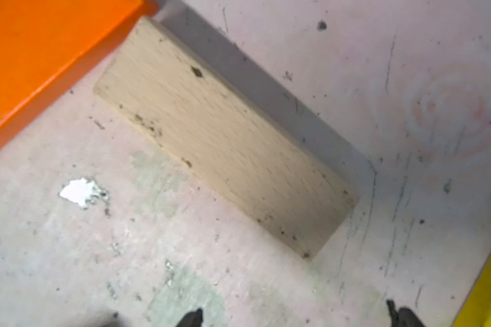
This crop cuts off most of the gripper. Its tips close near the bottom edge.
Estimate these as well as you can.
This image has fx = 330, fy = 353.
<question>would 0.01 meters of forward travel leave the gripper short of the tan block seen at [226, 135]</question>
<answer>yes</answer>
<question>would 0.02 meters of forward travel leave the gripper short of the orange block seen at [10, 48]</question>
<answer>yes</answer>
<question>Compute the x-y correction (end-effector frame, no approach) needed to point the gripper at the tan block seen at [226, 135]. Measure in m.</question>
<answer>0.02 meters to the left and 0.04 meters up should do it.</answer>
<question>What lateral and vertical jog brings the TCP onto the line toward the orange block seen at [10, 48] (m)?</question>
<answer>It needs 0.09 meters to the left and 0.06 meters up.</answer>
